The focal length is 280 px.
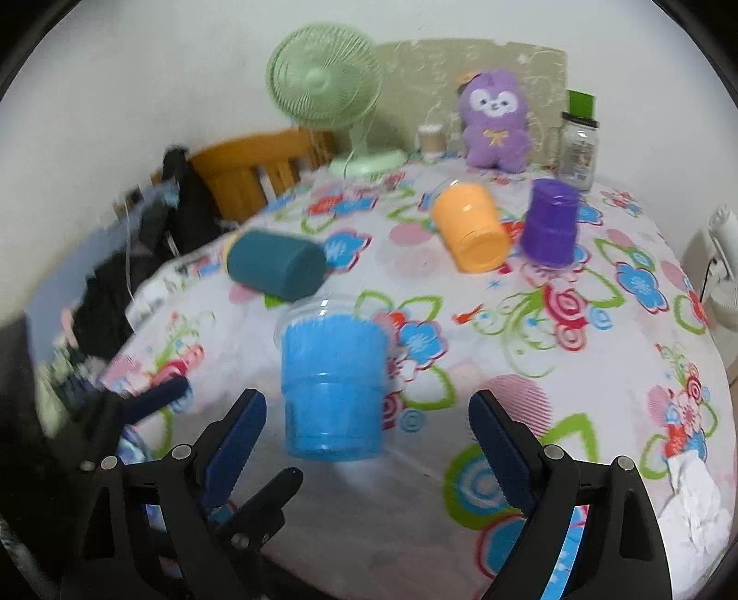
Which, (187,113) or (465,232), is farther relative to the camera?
(187,113)

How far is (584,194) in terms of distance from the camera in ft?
1.179

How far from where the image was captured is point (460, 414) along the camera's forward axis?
6.69 inches

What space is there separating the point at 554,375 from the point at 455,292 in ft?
0.371

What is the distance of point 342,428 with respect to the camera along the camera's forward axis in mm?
129

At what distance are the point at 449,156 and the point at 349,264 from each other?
42.8 cm

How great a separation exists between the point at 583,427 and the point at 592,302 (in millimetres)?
129

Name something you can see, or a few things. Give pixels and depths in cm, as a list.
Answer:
- blue cup (332, 390): 13.5 cm

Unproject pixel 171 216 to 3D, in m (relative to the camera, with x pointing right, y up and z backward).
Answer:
(-0.644, 0.327, -0.733)

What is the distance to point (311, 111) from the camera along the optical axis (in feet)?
1.339

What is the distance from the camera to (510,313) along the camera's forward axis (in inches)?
8.59

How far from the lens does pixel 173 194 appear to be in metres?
0.802

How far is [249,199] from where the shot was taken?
2.780 feet

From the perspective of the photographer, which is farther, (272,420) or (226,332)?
(226,332)

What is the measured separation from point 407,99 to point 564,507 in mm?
702

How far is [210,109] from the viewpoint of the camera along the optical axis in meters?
0.642

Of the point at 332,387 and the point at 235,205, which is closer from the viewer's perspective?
the point at 332,387

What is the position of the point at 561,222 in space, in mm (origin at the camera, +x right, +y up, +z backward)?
(181, 88, -210)
